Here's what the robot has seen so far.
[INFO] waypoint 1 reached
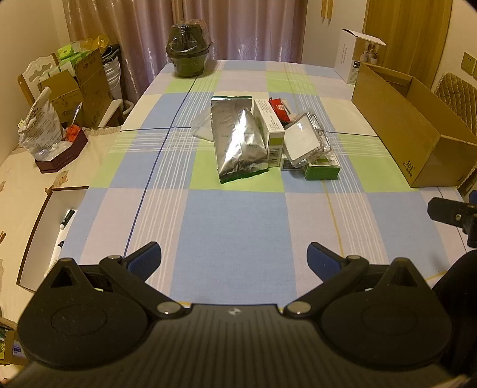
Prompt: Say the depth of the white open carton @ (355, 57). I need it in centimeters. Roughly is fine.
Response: 55 cm

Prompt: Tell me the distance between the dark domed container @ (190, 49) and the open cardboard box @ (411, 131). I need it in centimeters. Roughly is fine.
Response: 59 cm

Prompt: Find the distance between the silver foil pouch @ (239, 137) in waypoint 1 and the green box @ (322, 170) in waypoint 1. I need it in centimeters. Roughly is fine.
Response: 14 cm

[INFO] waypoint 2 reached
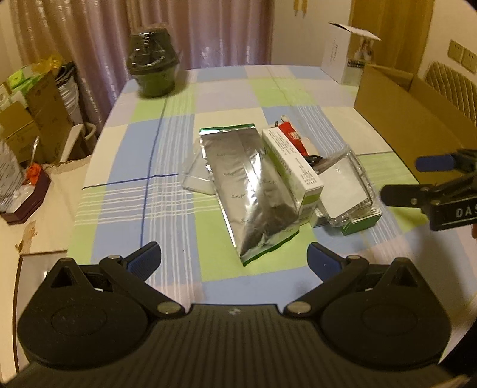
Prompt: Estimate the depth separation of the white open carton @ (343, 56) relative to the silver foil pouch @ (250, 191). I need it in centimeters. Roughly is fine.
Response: 26 cm

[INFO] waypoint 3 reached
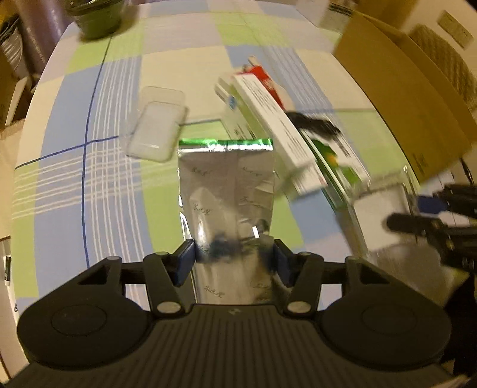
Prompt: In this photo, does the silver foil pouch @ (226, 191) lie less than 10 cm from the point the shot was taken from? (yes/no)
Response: no

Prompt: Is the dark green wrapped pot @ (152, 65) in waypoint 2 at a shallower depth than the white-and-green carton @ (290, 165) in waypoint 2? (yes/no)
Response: no

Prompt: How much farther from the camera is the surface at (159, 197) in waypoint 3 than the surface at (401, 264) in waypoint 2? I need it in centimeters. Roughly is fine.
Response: 15 cm

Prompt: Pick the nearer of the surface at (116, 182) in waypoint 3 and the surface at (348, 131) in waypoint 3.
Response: the surface at (116, 182) in waypoint 3

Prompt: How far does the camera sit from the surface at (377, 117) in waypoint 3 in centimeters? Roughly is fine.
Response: 34 cm

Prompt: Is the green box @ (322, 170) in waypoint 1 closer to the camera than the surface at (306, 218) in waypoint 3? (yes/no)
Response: no

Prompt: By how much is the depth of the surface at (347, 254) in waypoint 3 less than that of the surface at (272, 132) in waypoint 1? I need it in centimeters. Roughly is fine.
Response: 10 cm

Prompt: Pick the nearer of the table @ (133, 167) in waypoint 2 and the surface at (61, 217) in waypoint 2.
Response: the table @ (133, 167) in waypoint 2

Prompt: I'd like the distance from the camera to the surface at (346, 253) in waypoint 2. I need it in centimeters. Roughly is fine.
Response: 25 cm

